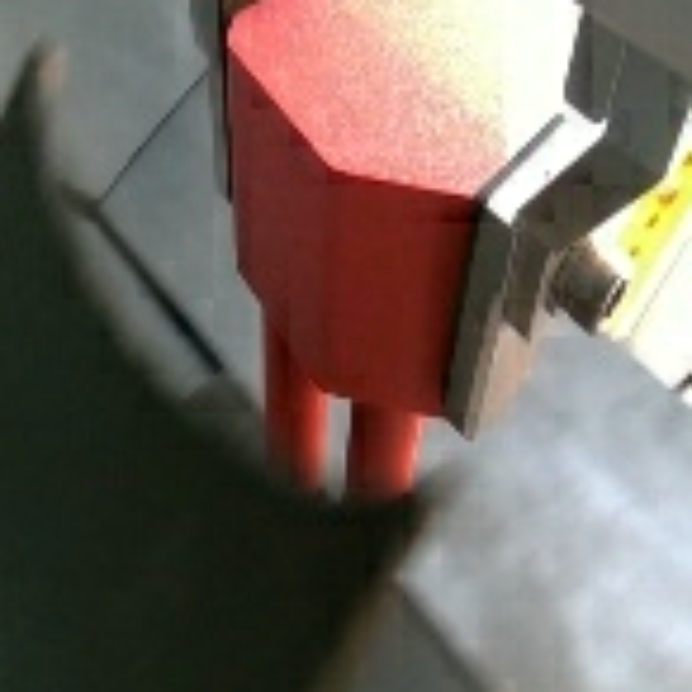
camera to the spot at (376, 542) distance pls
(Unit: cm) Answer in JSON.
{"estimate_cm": 10.0}

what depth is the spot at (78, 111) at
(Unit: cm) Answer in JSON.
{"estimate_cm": 47.7}

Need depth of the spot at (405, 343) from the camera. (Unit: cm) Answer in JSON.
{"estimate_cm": 13.7}

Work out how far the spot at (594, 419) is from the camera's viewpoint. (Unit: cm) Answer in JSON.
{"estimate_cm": 40.4}

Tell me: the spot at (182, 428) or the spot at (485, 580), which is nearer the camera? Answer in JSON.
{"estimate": "spot at (182, 428)"}

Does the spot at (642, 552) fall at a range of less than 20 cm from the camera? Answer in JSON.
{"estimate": false}

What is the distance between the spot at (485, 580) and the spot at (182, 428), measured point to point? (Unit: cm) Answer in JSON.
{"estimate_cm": 24.8}

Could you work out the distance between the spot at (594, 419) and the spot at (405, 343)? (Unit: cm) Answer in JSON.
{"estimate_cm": 29.6}

